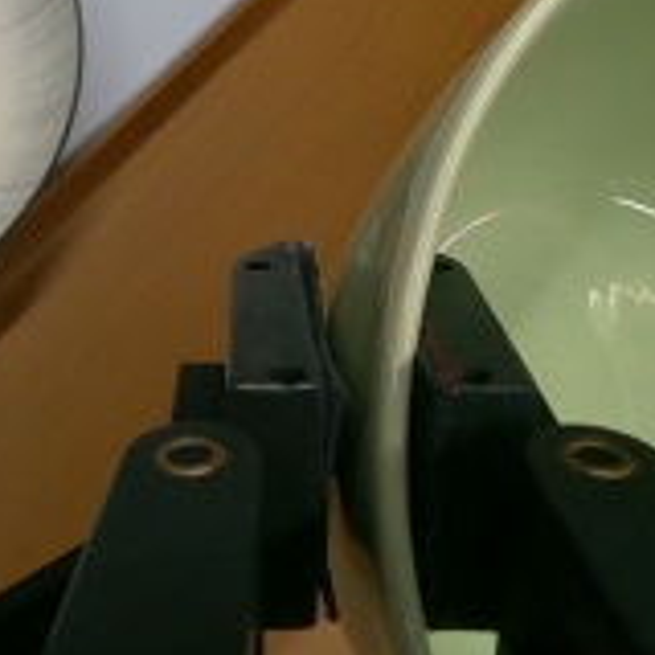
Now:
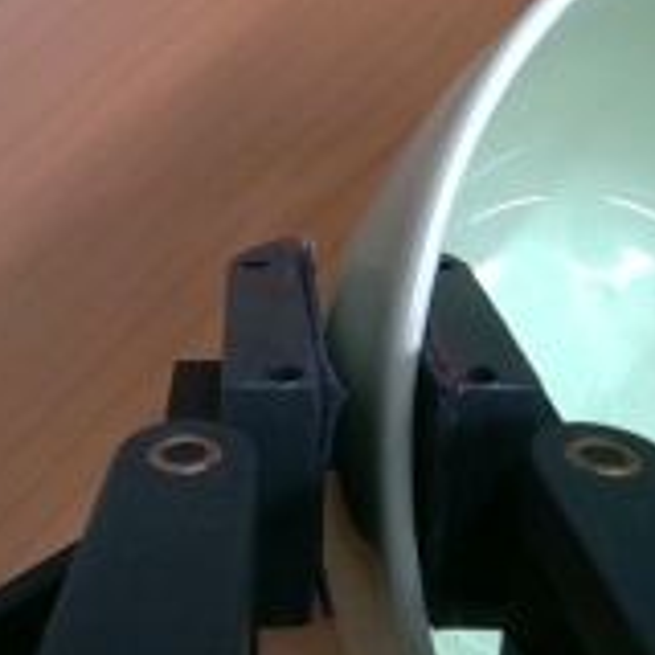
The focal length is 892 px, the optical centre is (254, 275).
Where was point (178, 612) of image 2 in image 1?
on the gripper
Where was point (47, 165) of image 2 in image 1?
[81, 403]
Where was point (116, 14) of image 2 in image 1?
[116, 302]
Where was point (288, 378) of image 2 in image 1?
on the gripper
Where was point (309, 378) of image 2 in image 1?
on the gripper
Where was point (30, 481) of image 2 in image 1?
hidden
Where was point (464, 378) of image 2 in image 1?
on the gripper
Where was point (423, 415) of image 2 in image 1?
on the gripper
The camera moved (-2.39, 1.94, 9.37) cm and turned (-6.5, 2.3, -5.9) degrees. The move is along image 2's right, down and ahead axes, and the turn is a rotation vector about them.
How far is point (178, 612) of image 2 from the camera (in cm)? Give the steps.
Match in image 1: it moves with the camera, so can't triangulate
Estimated depth ≈ 5.5 cm
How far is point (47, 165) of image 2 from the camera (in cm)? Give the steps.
Match in image 1: (81, 403)
Lens distortion: small
Without the rotation = (81, 403) rotated by (6.5, -2.3, 5.9) degrees = (38, 282)
Parallax in y = 282 - 165 = 117 px
Pixels from centre = 282 - 275 = 7 px
Depth = (focal length × move down - pixels from centre × move ahead) / parallax = (892 × 1.94 - 7 × 9.37) / 117 = (1730.48 - 65.59) / 117 = 1664.89 / 117 = 14.2 cm
